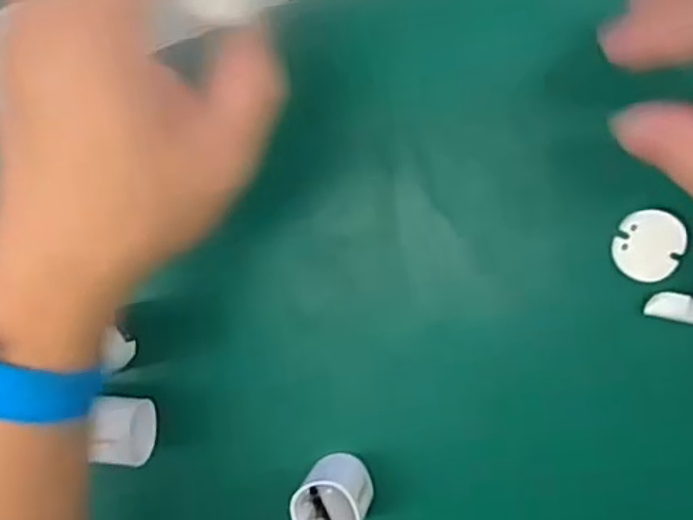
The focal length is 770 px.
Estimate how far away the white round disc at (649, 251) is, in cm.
30.8
